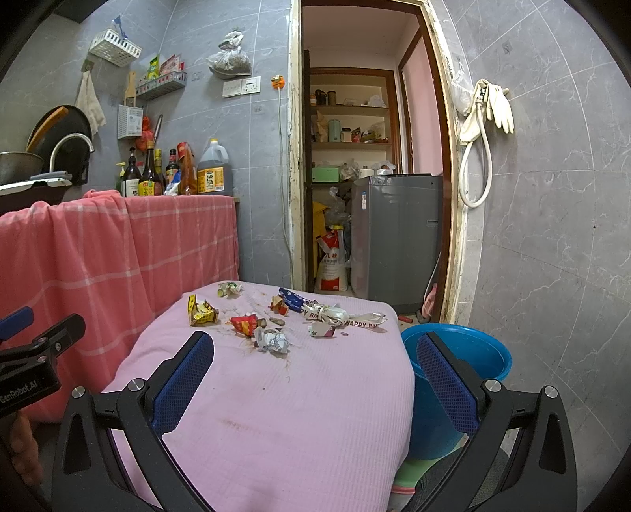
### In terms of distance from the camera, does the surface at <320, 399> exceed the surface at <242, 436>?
Yep.

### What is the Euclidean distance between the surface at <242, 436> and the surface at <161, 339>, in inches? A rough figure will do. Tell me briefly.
Roughly 9 inches in a straight line.

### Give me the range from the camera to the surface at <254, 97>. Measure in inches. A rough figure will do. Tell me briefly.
Somewhere near 32 inches.

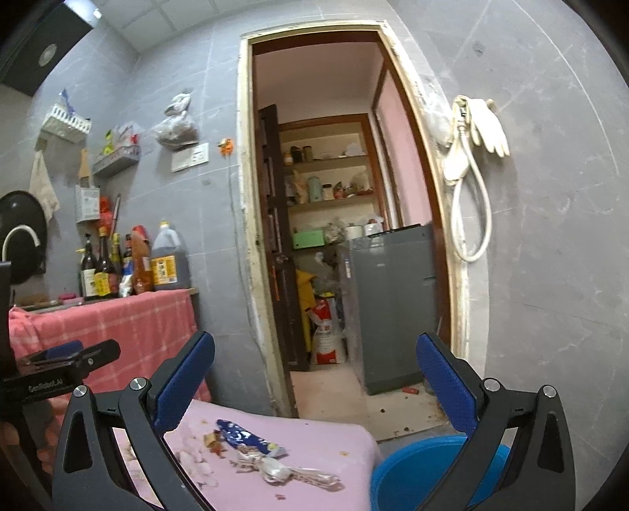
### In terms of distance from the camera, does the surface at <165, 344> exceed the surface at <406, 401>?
Nope.

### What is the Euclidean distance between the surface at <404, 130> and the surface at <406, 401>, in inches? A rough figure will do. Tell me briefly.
Roughly 62 inches in a straight line.

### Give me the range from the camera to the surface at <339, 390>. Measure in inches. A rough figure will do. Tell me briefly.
Somewhere near 49 inches.

